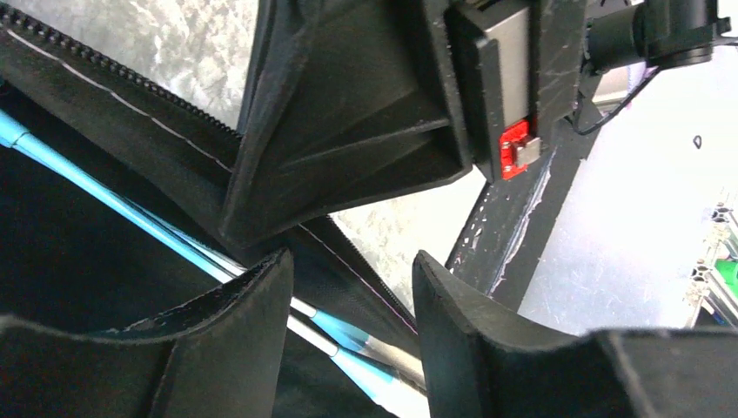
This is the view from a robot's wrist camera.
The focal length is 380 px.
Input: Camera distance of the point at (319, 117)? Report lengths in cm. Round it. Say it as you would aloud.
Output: Ten centimetres.
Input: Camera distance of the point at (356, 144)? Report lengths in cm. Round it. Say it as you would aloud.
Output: Ten centimetres.
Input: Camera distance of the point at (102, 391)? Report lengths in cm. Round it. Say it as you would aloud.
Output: Five centimetres.
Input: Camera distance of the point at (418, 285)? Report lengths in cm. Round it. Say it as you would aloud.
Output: Thirteen centimetres.
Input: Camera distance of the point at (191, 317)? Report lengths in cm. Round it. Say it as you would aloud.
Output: Eight centimetres.
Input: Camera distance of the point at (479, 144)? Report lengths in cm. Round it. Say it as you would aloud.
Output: Ten centimetres.
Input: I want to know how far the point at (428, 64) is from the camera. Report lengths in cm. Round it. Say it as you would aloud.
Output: Eight centimetres.
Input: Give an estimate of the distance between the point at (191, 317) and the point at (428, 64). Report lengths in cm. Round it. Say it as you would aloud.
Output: Eight centimetres.
